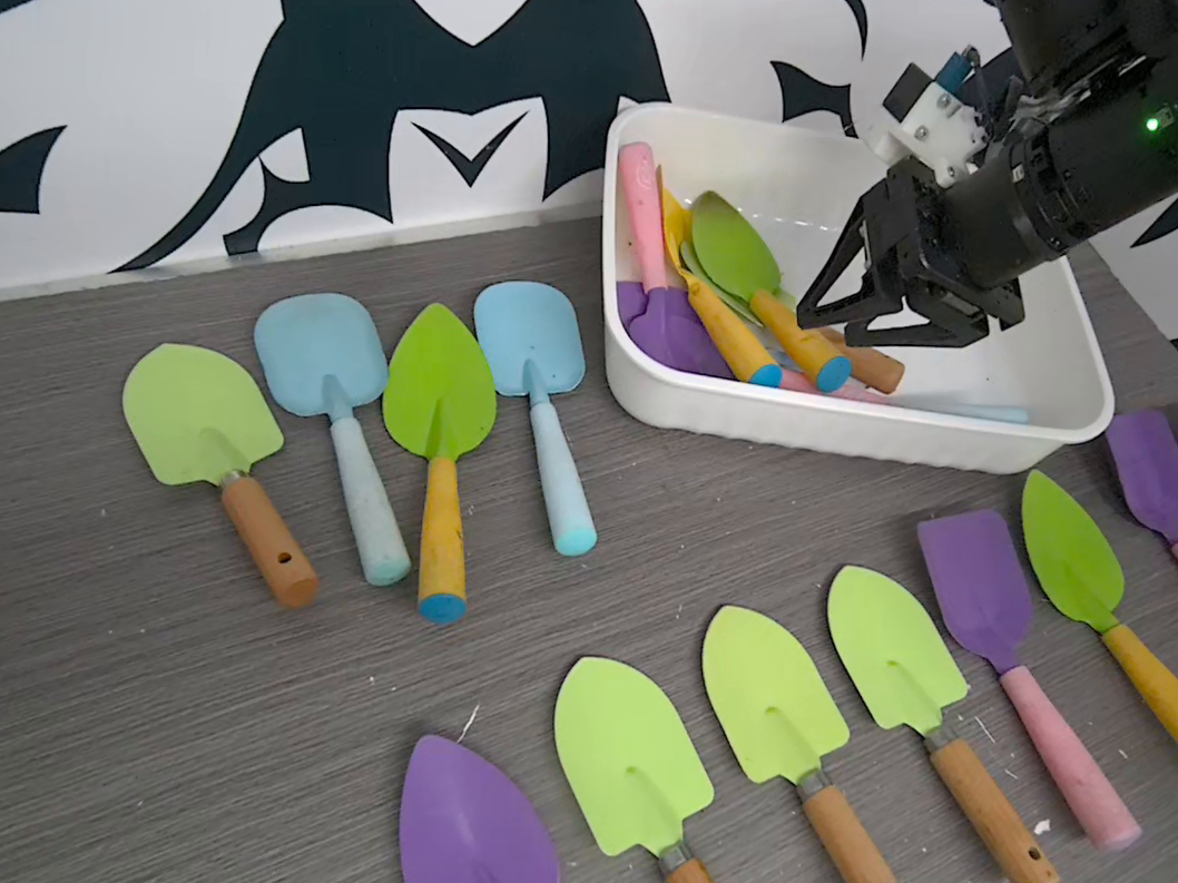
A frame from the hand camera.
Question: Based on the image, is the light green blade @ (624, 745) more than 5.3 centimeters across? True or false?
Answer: true

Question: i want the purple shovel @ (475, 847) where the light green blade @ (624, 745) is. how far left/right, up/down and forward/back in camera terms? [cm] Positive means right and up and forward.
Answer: +7, +4, +4

